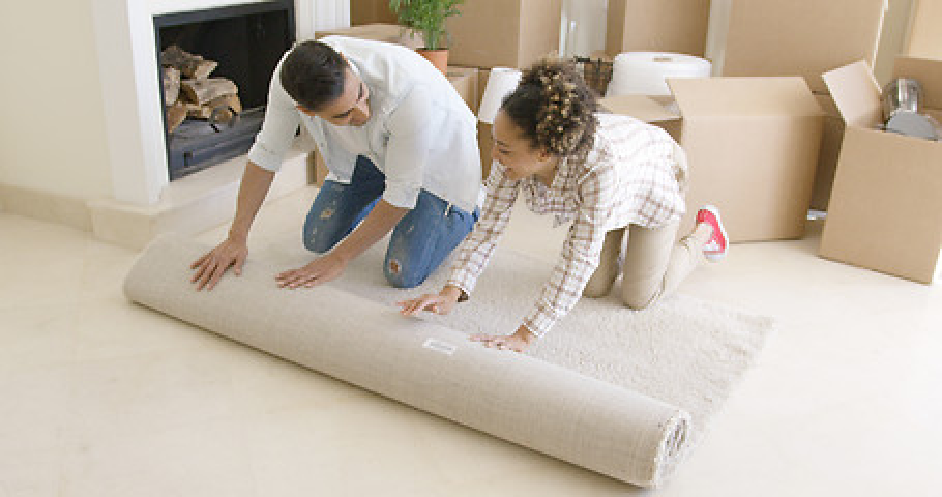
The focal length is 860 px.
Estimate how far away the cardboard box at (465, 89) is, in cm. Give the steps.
Edge pixels: (473, 68), (473, 111)
Actual size ≈ 16.3 cm
Size in pixels = 111 − 68 = 43 px
Distance from the camera = focal length × actual size / size in pixels = 860 × 16.3 / 43 = 326.0 cm
